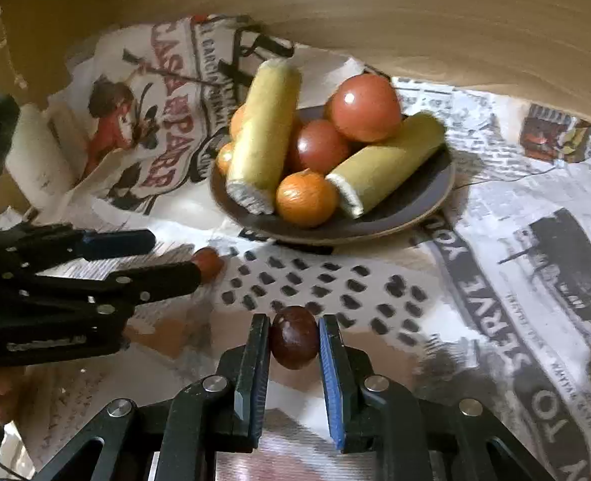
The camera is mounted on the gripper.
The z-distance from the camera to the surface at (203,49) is 27.4 centimetres.
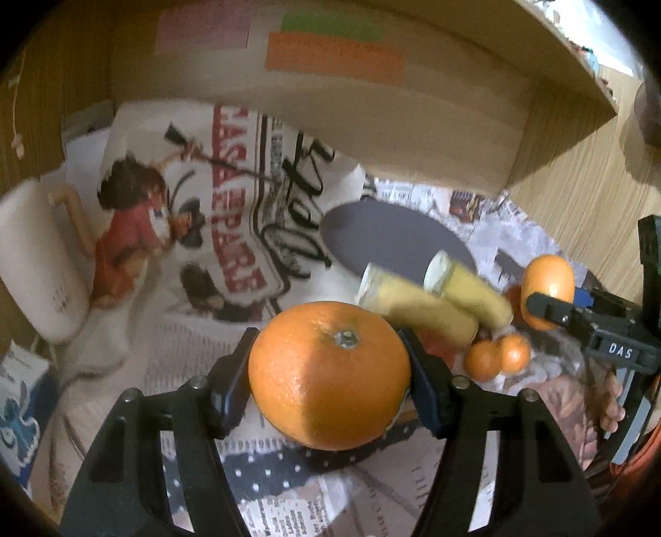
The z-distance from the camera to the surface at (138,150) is 18.5 centimetres.
